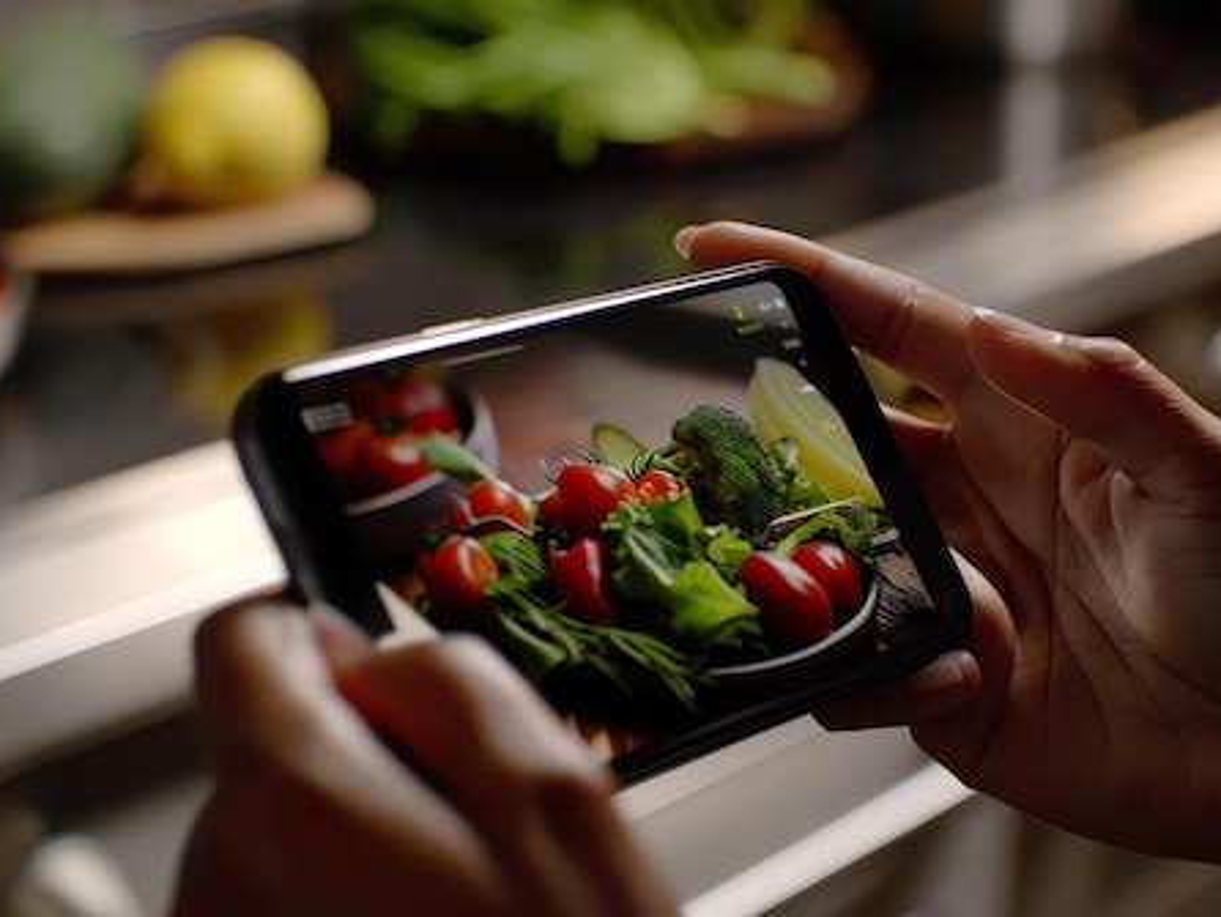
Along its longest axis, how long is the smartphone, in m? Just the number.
0.160

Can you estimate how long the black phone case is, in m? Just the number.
0.159

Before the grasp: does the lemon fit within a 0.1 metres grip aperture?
Yes

